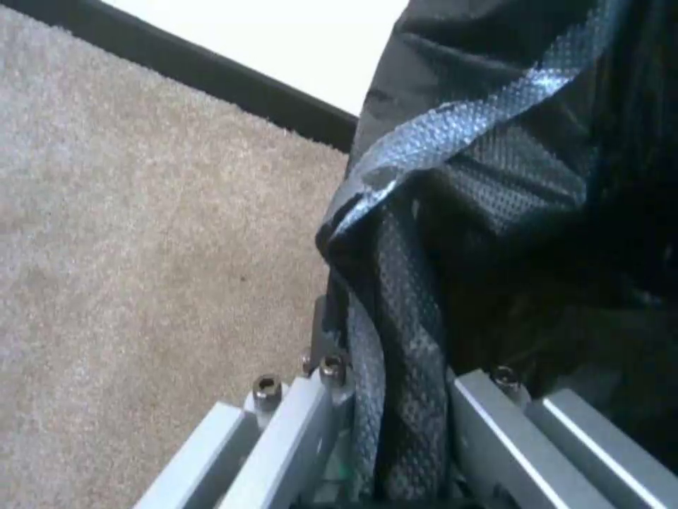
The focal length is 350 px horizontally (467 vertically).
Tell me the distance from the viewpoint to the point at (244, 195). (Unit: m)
0.463 m
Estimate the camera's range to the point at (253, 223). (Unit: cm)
45.3 cm
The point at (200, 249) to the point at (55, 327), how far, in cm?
15.1 cm
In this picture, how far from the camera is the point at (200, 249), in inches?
16.4 in
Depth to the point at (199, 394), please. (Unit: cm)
35.9 cm
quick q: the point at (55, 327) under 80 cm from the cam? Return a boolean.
true
